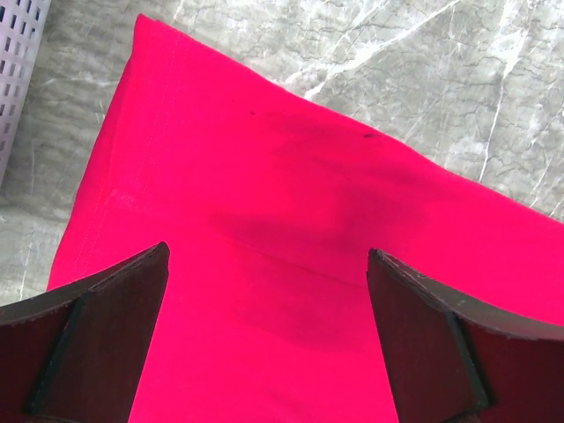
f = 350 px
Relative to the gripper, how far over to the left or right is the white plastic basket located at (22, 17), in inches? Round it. Around 5 in to the left.
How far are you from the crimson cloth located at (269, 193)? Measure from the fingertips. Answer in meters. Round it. About 0.09 m.
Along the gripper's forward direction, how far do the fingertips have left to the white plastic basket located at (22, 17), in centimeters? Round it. Roughly 11 cm.
